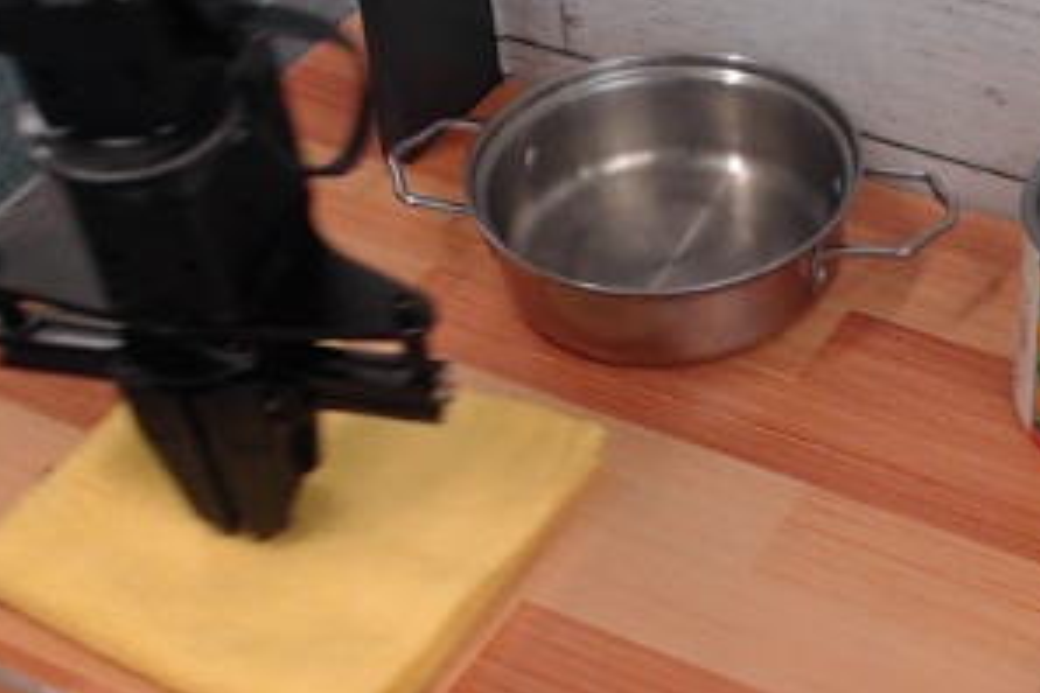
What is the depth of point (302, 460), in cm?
48.4
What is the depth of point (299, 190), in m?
0.455
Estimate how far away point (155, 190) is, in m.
0.407
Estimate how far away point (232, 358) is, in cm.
45.1
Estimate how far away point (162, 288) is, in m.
0.428
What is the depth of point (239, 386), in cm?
44.2
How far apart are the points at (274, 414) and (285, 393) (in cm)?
0.5
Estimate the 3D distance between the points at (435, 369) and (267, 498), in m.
0.054
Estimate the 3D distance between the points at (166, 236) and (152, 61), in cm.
4.1
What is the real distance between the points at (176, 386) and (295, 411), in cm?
2.5
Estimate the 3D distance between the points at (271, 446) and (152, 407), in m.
0.026
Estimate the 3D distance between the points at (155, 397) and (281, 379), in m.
0.028
